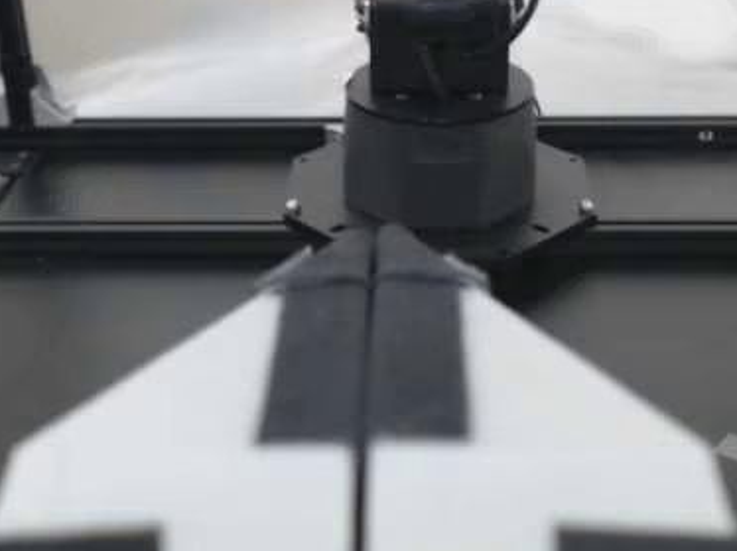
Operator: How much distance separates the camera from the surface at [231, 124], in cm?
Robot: The surface at [231, 124] sits about 98.3cm away.
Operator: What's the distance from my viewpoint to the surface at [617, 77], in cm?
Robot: Roughly 105.6cm from the viewpoint.
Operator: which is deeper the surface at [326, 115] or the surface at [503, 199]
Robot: Probably the surface at [326, 115].
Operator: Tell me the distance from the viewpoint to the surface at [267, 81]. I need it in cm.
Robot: I'd estimate 103.8cm.
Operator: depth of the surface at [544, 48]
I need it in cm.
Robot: I'd say 110.7cm.
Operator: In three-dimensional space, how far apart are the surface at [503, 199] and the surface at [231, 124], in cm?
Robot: They're about 30.0cm apart.
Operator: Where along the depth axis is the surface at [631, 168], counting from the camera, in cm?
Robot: The camera is 90.8cm from the surface at [631, 168].
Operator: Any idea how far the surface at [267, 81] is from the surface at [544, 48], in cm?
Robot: Somewhere around 25.2cm.
